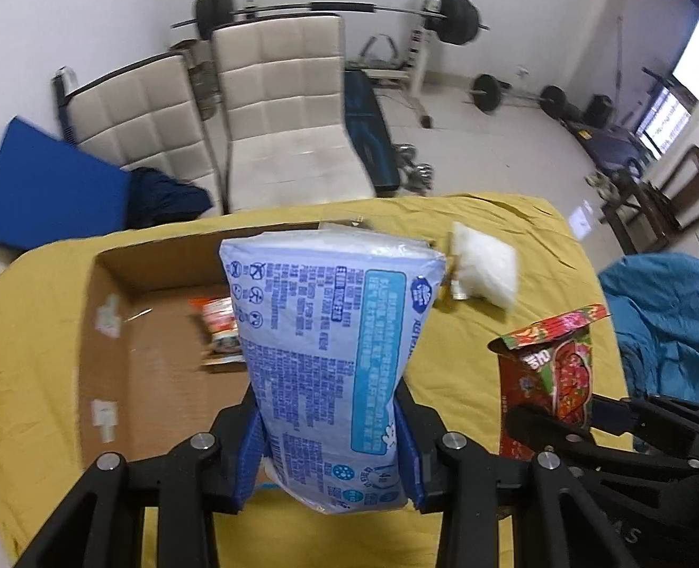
How do the open brown cardboard box at (x=154, y=347) and the spot at pixel (x=187, y=72) compare, which is closer to the camera? -> The open brown cardboard box at (x=154, y=347).
How do the spot at pixel (x=275, y=45) and the spot at pixel (x=242, y=281) compare, which is closer to the camera? -> The spot at pixel (x=242, y=281).
How do the spot at pixel (x=333, y=488) and the spot at pixel (x=146, y=274) compare, which is closer to the camera? -> The spot at pixel (x=333, y=488).
How do the spot at pixel (x=554, y=94) and the spot at pixel (x=355, y=240) compare, which is closer to the camera? -> The spot at pixel (x=355, y=240).
From the spot at pixel (x=554, y=94), how far is the open brown cardboard box at (x=154, y=347) in inches? -> Approximately 118.2 in.
